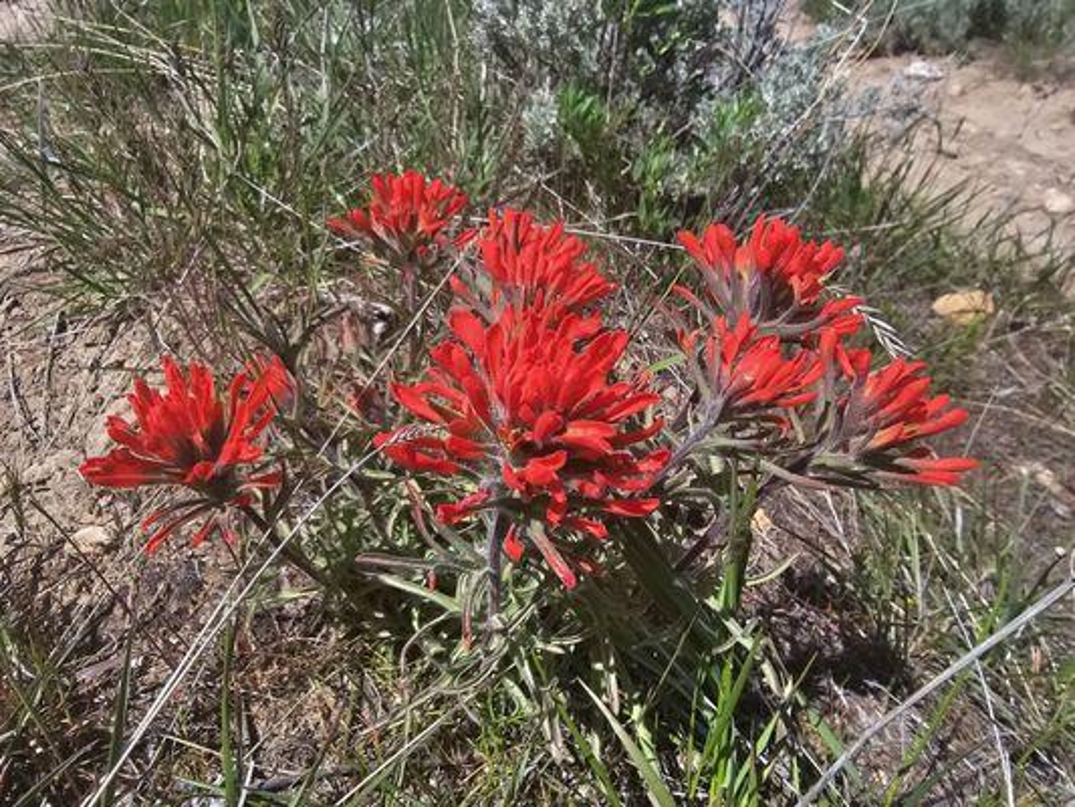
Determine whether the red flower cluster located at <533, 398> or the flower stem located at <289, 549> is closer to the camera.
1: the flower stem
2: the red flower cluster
2
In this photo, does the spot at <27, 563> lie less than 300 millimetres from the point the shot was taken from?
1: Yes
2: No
2
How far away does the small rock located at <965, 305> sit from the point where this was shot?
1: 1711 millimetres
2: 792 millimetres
2
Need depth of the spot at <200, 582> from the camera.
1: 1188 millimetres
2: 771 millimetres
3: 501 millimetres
3
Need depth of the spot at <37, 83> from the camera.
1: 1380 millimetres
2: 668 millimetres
2
